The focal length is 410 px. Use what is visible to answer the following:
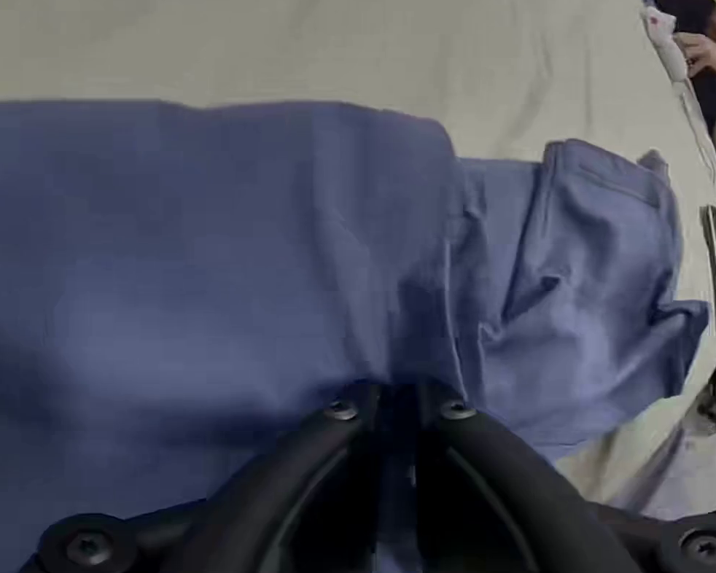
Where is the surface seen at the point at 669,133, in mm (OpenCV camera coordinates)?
(361, -161, 365)

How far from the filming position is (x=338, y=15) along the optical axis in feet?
0.456

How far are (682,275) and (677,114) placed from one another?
0.267 metres

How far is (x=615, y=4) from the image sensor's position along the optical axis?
361 millimetres

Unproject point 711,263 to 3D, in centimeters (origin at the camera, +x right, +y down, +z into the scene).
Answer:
(42.1, -0.4, 37.9)

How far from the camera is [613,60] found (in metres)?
0.301

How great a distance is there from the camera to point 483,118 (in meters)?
0.178

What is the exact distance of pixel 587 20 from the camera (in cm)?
28.6

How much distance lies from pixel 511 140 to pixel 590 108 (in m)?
0.121

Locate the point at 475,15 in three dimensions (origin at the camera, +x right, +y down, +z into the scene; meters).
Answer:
(0.064, -0.147, 0.187)

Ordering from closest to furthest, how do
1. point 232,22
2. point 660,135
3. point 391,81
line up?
point 232,22 < point 391,81 < point 660,135

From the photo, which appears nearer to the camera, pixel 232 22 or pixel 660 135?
pixel 232 22

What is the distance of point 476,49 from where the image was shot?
0.602 ft

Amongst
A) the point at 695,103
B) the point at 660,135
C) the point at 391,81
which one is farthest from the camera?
the point at 695,103

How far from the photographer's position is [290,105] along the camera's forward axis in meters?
0.125

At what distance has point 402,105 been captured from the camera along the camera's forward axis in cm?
15.2

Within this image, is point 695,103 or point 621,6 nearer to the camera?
point 621,6

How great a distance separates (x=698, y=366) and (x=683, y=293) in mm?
90

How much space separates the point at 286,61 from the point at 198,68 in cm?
3.2

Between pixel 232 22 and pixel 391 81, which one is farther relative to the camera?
pixel 391 81

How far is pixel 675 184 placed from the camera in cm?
34.1

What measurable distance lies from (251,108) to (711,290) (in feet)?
1.695
